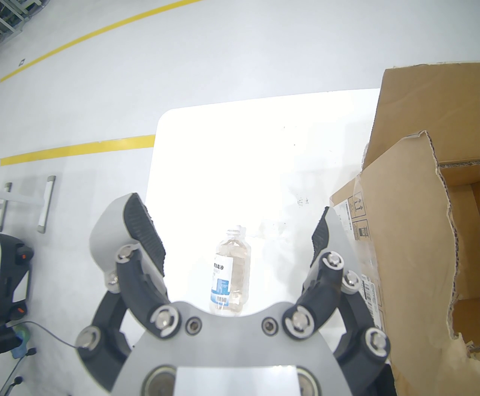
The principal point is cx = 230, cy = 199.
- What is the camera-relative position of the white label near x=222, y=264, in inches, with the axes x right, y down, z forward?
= (-0.9, 5.0, 13.9)
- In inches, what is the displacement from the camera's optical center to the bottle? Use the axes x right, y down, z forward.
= (-0.4, 7.1, 13.3)
